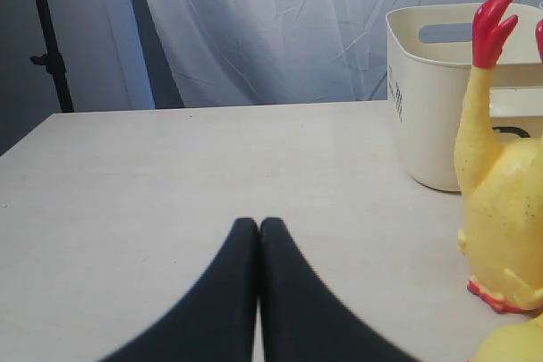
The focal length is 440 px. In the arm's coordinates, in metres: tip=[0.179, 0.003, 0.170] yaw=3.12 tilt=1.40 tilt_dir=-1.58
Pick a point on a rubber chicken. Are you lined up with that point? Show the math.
Rubber chicken: pixel (500, 175)
Going straight down, the gripper lands: below the image
Error right in the image ≈ 0.152 m
Error up in the image ≈ 0.148 m
Image right, in the arm's axes = (cos(yaw), sin(yaw)) = (cos(3.12), sin(3.12)) = (-1.000, 0.022)
Image up, in the arm's axes = (-sin(yaw), cos(yaw)) = (-0.022, -1.000)
Move = error right × image right + error up × image up = 0.152 × (-1.000, 0.022) + 0.148 × (-0.022, -1.000) = (-0.155, -0.145) m
Target = tip + move = (0.179, 0.003) + (-0.155, -0.145) = (0.024, -0.142) m
Distance to move = √((-0.155)² + (-0.145)²) = 0.212 m
Lined up (within 0.02 m)? 0.212 ≥ 0.02, so no
